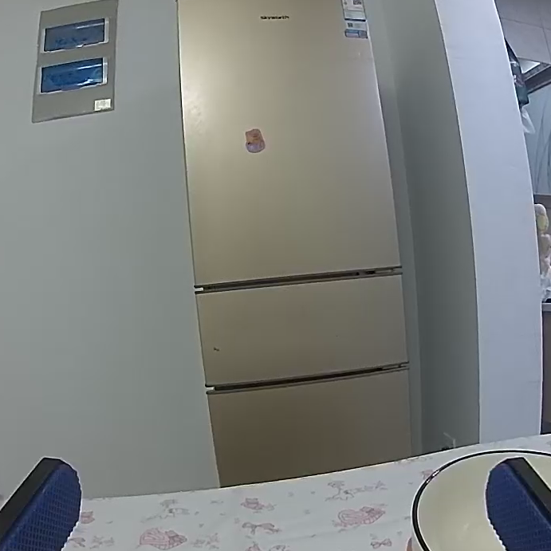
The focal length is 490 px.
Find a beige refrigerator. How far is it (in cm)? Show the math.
Position in the image: (295, 250)
Opposite edges: (192, 241), (394, 222)
Apparent size = √((394 - 192)² + (241 - 222)²) = 203 px
Actual size ≈ 51.2 cm
Distance = focal length · actual size / apparent size = 490 · 51.2 / 203 = 123.6 cm
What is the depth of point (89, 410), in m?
1.660
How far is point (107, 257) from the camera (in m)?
1.632
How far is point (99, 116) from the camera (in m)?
1.592
